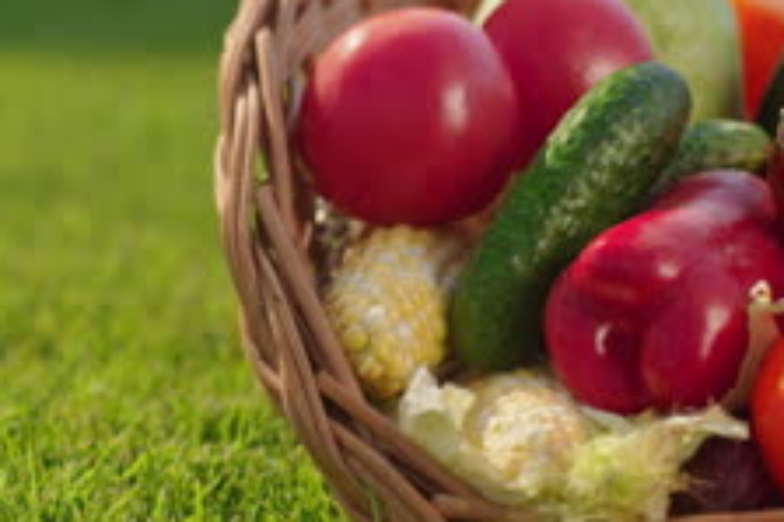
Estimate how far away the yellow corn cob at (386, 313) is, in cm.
145.5
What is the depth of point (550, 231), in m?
1.453
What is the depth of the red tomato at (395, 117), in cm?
148.6
